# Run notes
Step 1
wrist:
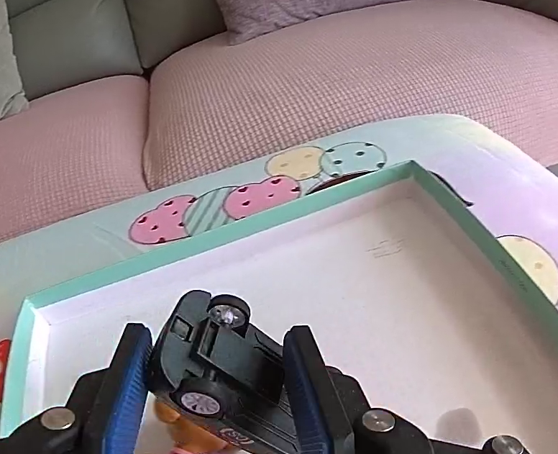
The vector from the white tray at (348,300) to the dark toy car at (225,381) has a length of 0.16 m.
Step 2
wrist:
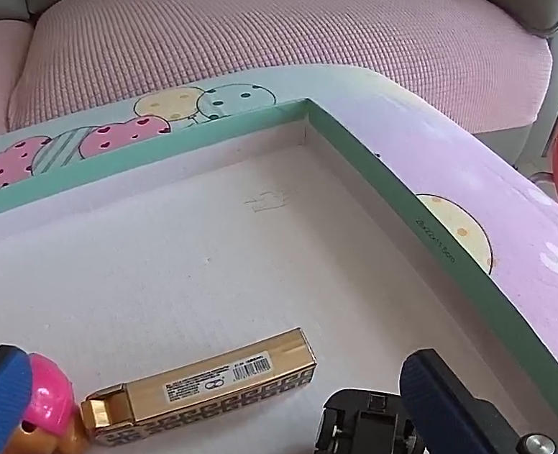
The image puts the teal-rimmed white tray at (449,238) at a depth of 0.18 m.
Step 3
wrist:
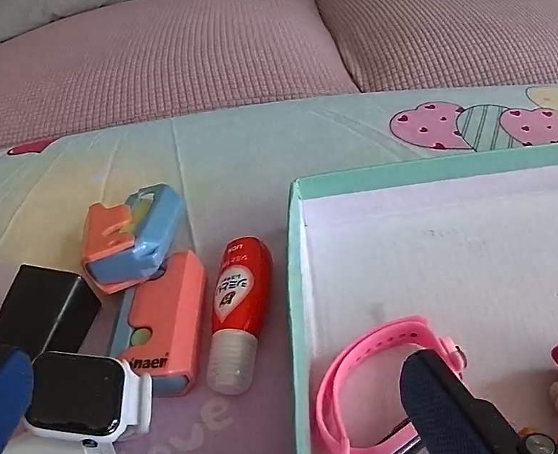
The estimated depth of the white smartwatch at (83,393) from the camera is 0.14 m.
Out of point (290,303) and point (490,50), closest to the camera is point (290,303).
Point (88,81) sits 0.43 m from the camera.
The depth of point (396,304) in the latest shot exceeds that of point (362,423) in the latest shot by 0.04 m.
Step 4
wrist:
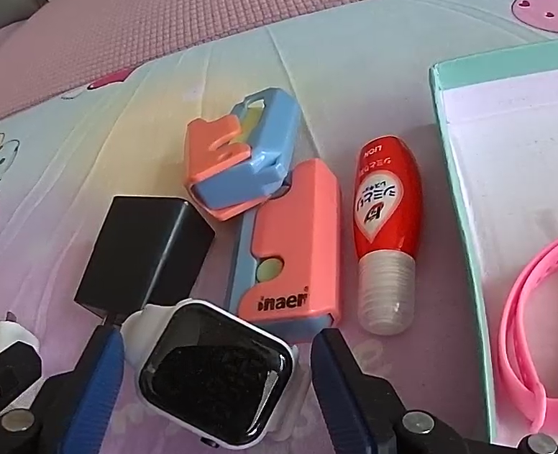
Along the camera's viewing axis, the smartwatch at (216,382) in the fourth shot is 0.11 m out.
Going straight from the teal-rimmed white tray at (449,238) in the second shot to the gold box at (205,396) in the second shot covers 0.12 m.
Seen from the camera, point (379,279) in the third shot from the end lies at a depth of 0.20 m.
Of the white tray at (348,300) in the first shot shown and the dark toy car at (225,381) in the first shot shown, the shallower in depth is the dark toy car.
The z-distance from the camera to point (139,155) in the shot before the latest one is 0.31 m.
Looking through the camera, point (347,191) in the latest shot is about 0.18 m away.
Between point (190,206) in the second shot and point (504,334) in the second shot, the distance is 0.16 m.
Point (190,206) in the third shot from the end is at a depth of 0.23 m.
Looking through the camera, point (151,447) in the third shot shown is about 0.16 m away.
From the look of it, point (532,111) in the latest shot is 0.16 m from the camera.
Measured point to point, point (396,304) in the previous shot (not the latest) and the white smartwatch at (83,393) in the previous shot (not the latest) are 0.13 m apart.
